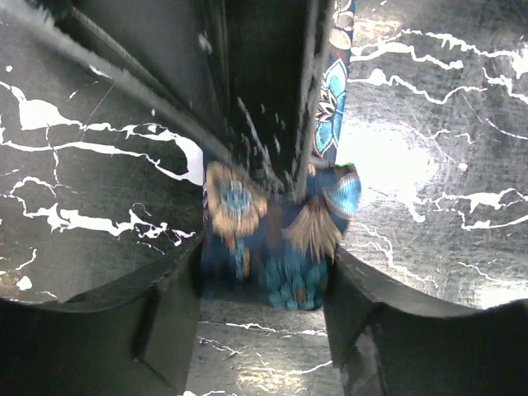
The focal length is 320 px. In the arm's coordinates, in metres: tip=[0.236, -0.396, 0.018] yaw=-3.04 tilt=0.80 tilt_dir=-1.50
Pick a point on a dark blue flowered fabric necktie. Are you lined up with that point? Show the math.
Dark blue flowered fabric necktie: pixel (268, 252)
Going straight down, the gripper lands at: (261, 242)
Offset right in the picture ≈ 0.002 m
Offset up in the picture ≈ 0.005 m, after correcting for the viewing angle (in raw pixels, the point is below the landing spot)
Picture right, in the arm's axes = (cos(yaw), sin(yaw)) = (cos(-3.04), sin(-3.04)) = (-0.995, -0.101)
Picture up, in the arm's axes = (-sin(yaw), cos(yaw)) = (0.101, -0.995)
Move = offset right × picture right + offset up × picture up = 0.002 × (-0.995, -0.101) + 0.005 × (0.101, -0.995) = (-0.001, -0.005) m
Target = tip + move = (0.236, -0.396) + (-0.001, -0.005) = (0.235, -0.401) m
Length of the move = √((-0.001)² + (-0.005)²) = 0.005 m
Lined up (within 0.02 m)? 0.005 < 0.02, so yes
